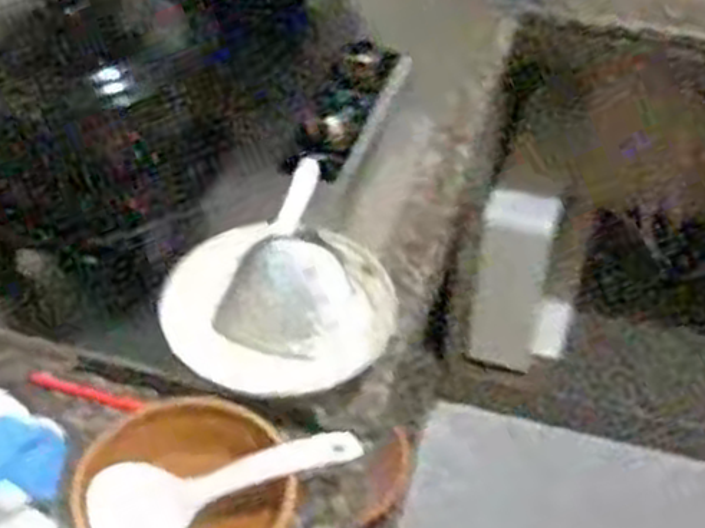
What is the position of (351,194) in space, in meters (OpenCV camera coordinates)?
(-0.002, -0.063, 0.957)

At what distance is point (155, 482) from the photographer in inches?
28.55

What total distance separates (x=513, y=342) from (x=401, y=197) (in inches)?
35.07

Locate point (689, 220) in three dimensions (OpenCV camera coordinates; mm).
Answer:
(513, -67, 1634)

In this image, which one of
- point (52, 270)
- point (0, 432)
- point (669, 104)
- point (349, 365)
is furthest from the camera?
point (669, 104)

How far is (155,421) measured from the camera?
75.0 centimetres

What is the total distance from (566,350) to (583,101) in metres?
0.435

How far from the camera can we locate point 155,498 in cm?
71.6

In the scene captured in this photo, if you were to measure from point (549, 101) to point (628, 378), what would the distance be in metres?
0.487

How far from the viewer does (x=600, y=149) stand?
1.647 metres

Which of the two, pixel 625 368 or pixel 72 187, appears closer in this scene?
pixel 72 187

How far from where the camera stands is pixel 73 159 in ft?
3.070

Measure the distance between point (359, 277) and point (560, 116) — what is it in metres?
0.879

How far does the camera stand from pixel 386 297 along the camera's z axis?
33.85 inches

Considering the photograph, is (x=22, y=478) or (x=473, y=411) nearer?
(x=22, y=478)

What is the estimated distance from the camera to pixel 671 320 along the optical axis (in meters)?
1.731

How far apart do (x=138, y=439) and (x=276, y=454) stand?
3.97 inches

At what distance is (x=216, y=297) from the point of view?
0.831 meters

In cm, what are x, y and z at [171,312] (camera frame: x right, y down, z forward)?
(-14.0, 3.7, 81.4)

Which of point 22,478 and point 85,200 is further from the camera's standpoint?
point 85,200

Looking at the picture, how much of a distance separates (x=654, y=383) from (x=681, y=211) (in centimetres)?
31.2

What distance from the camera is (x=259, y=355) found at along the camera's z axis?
2.659 feet

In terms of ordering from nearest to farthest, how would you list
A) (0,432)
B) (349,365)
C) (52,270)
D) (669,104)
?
(0,432), (349,365), (52,270), (669,104)
